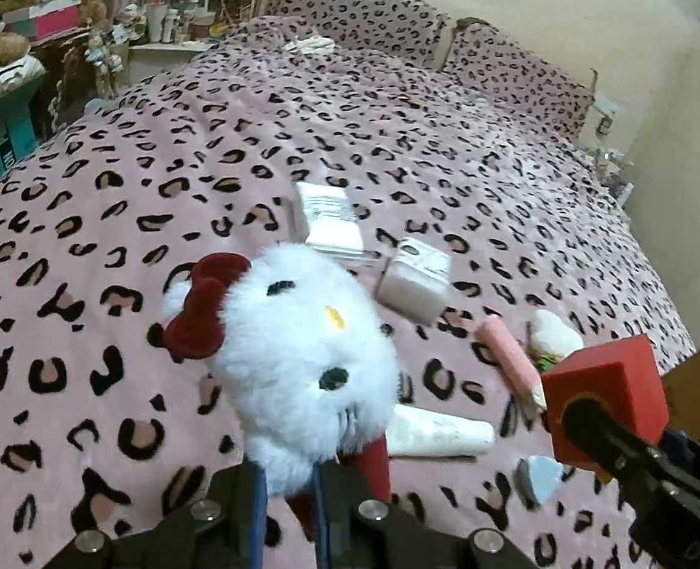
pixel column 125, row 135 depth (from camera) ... 44.4 cm
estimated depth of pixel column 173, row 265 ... 30.7 cm
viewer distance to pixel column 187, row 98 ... 55.7 cm
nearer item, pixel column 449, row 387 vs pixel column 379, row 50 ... pixel column 449, row 387
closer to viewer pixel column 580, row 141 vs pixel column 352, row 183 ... pixel column 352, row 183
